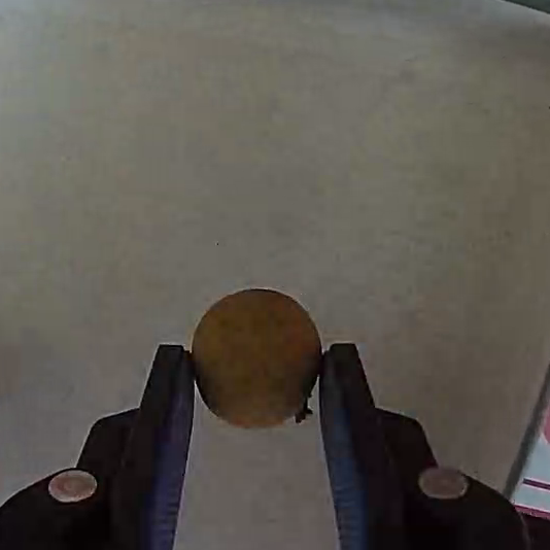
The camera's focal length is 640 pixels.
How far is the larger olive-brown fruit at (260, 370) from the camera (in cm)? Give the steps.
Real span ≈ 2.7 cm
Edges: (243, 289), (272, 427)
Span in the image = √((272 − 243)² + (427 − 289)²) = 141 px
Distance = focal length × real span ÷ span in the image = 640 × 2.7 ÷ 141 = 12.3 cm
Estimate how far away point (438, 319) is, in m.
0.134
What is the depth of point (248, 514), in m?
0.144
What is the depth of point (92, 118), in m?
0.173
